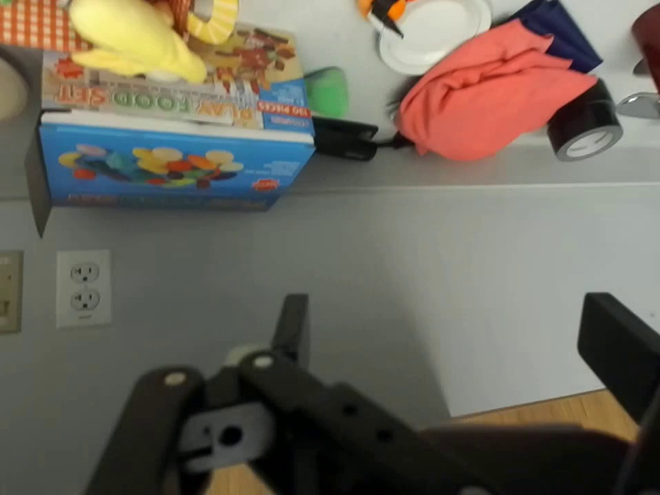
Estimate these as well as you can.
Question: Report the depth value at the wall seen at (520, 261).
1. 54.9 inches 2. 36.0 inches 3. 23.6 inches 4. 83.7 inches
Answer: 2

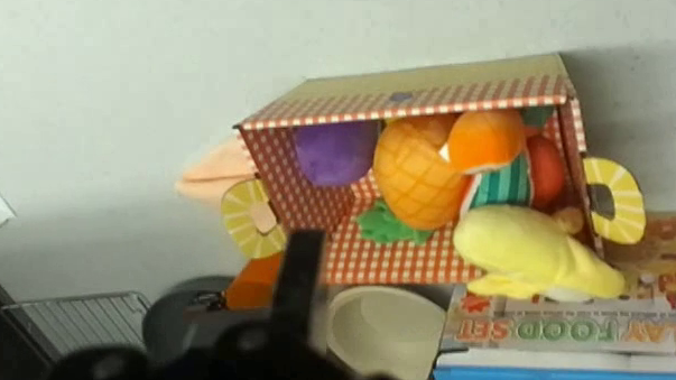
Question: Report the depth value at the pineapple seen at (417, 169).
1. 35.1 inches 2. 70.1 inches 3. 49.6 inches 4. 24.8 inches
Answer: 4

